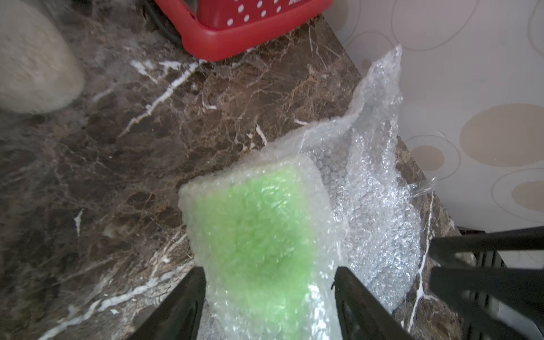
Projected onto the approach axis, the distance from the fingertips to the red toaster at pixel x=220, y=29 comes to 0.16 m.
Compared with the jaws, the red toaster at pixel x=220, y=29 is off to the left.
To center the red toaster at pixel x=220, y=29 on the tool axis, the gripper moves 0.05 m left and 0.12 m up.
